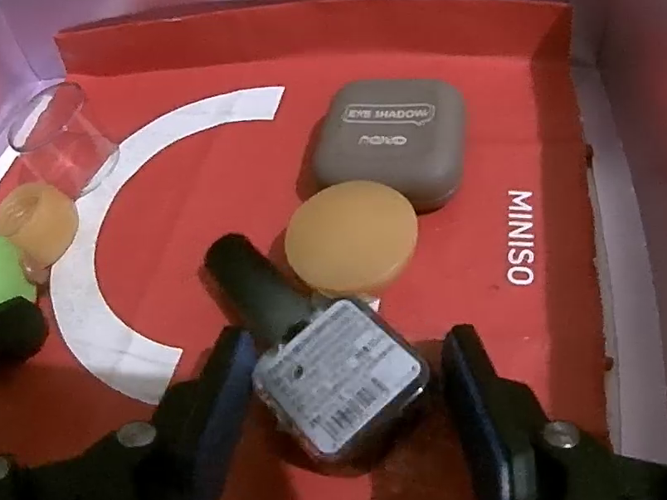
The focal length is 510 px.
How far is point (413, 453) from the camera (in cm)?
11.4
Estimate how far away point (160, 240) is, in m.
0.17
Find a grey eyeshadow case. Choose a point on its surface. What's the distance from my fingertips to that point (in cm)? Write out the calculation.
Where the fingertips would meet: pixel (349, 351), depth ≈ 12.9 cm
Grey eyeshadow case: pixel (391, 145), depth ≈ 15.7 cm
Forward = object depth − fingertip depth = 15.7 − 12.9 = 2.8 cm
Right of the fingertips ≈ 1.3 cm
Down from the fingertips ≈ -5.7 cm
Total distance = √(forward² + right² + down²) = √(2.8² + 1.3² + (-5.7)²) = 6.5 cm
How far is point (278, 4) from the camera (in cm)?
20.3
